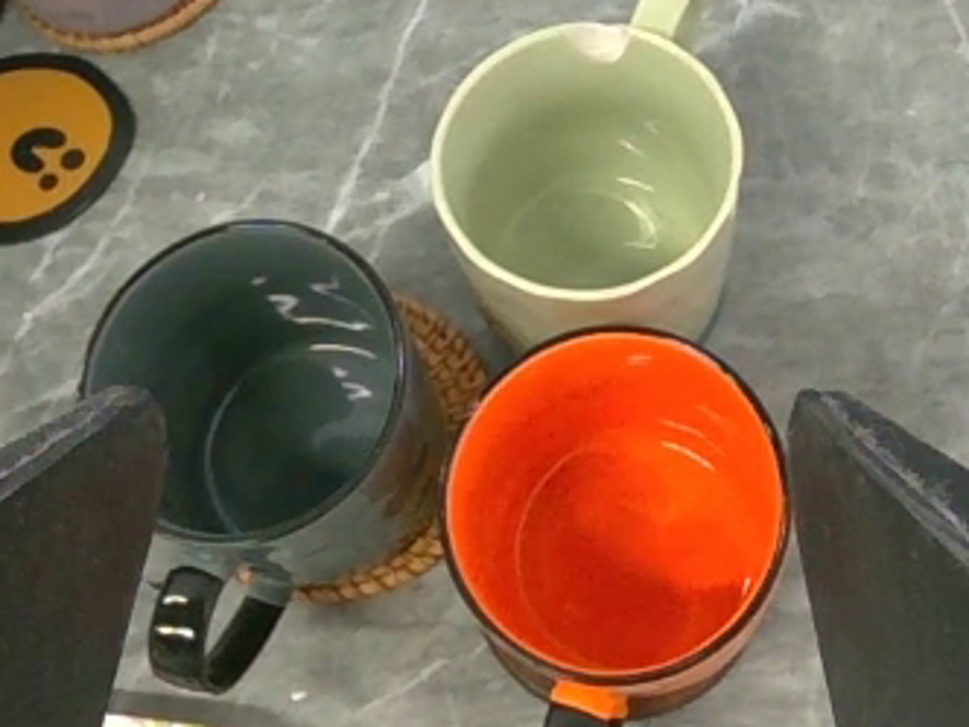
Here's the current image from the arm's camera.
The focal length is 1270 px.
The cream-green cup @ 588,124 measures 3.5 in across.
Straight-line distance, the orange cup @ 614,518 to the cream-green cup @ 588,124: 4.8 in.
